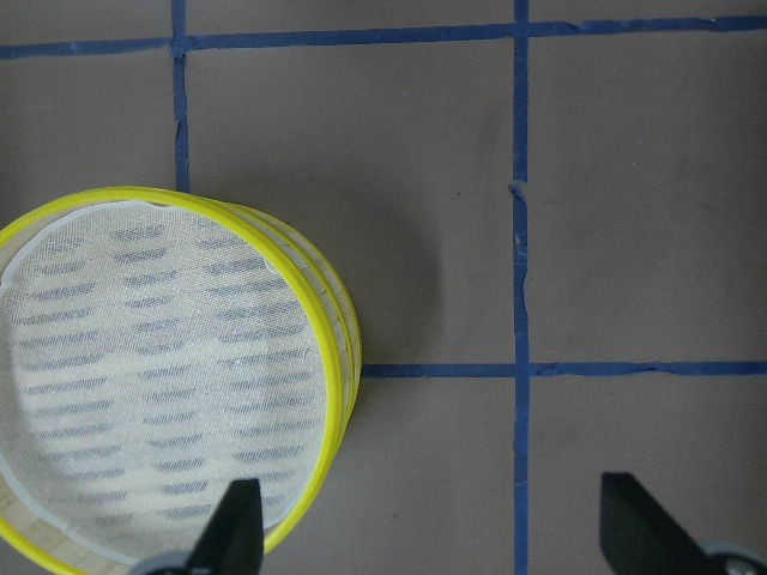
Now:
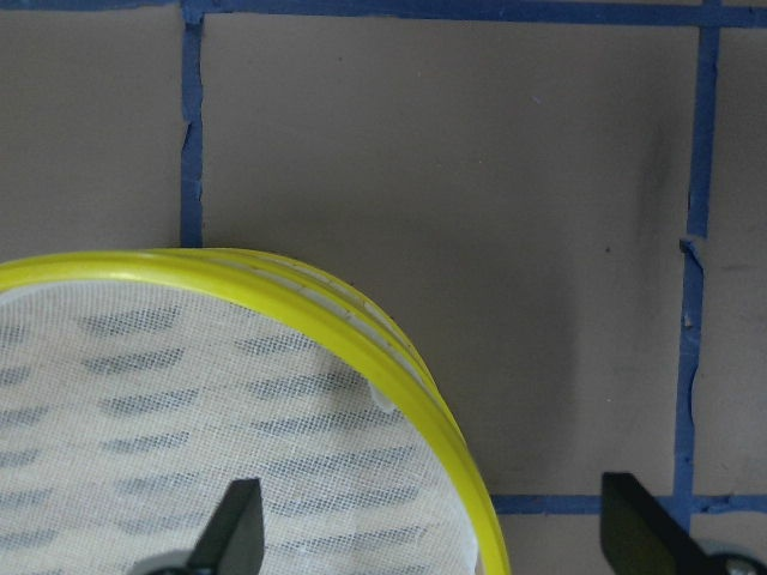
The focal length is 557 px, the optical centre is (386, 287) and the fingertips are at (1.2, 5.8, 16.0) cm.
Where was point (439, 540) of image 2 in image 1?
[317, 356]
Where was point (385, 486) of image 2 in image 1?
[283, 324]
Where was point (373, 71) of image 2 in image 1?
[296, 82]
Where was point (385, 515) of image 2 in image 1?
[284, 341]
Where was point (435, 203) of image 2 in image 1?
[342, 167]
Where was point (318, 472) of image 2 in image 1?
[244, 316]
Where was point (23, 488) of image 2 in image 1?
[83, 329]
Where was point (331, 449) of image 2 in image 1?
[251, 303]
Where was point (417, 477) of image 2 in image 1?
[300, 318]
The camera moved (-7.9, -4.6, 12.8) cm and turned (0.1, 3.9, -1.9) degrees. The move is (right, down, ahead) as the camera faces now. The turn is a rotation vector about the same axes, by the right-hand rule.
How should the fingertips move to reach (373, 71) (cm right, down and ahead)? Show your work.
Same point in image 1: (296, 82)
Lens distortion: small
Without the rotation = (296, 82) rotated by (-0.1, -3.9, 1.9) degrees = (264, 77)
Shift in x = 264 - 373 = -109 px
Pixels from centre = 264 - 386 = -122 px
Depth = (focal length * move right - pixels from centre * move ahead) / shift = (557 * (-7.9) - (-122) * 12.8) / (-109) = (-4400.3 - (-1561.6)) / (-109) = -2838.7 / (-109) = 26.0 cm
Right of the camera = (x - centre x) * depth / focal length = (373 - 386) * 26.0 / 557 = -0.6 cm
Down from the camera = (y - centre y) * depth / focal length = (71 - 287) * 26.0 / 557 = -10.1 cm
Offset = (right, down, depth) - fingertips = (-0.6, -10.1, 26.0) - (1.2, 5.8, 16.0) = (-1.8, -15.9, 10.0) cm
Is that point where the fingertips would close? no
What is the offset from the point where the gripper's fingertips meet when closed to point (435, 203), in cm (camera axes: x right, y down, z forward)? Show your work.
Same point in image 1: (342, 167)
Lens distortion: small
Without the rotation = (342, 167) rotated by (-0.1, -3.9, 1.9) degrees = (308, 165)
Shift in x = 308 - 435 = -127 px
Pixels from centre = 308 - 386 = -78 px
Depth = (focal length * move right - pixels from centre * move ahead) / shift = (557 * (-7.9) - (-78) * 12.8) / (-127) = (-4400.3 - (-998.4)) / (-127) = -3401.9 / (-127) = 26.8 cm
Right of the camera = (x - centre x) * depth / focal length = (435 - 386) * 26.8 / 557 = 2.4 cm
Down from the camera = (y - centre y) * depth / focal length = (203 - 287) * 26.8 / 557 = -4.0 cm
Offset = (right, down, depth) - fingertips = (2.4, -4.0, 26.8) - (1.2, 5.8, 16.0) = (1.2, -9.8, 10.8) cm
Is that point where the fingertips would close? no
